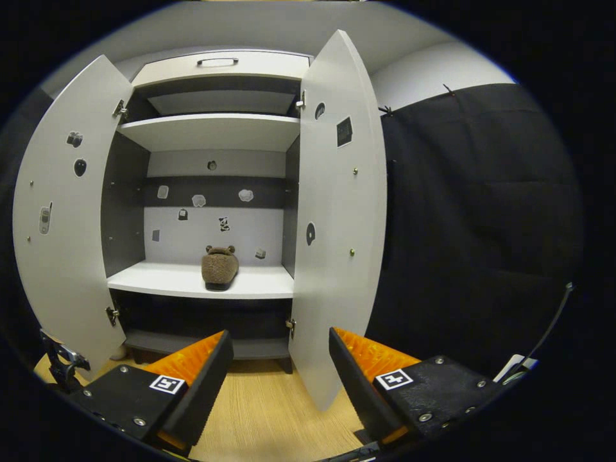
- The point at (x=110, y=219) or the point at (x=129, y=187): which one is nearer the camera?
= point at (x=110, y=219)
- The point at (x=116, y=213) or the point at (x=314, y=332): which one is nearer the camera?
= point at (x=314, y=332)
- The point at (x=113, y=163) or the point at (x=237, y=210): which one is nearer the camera?
= point at (x=113, y=163)
- Give me the direct distance from the point at (x=237, y=210) to the point at (x=366, y=257). Measure in millimetres. Leave out the unit.
= 583
- If I'm looking through this camera, how far away is the point at (x=366, y=257), in millimetres? Leave out the unit.
= 192
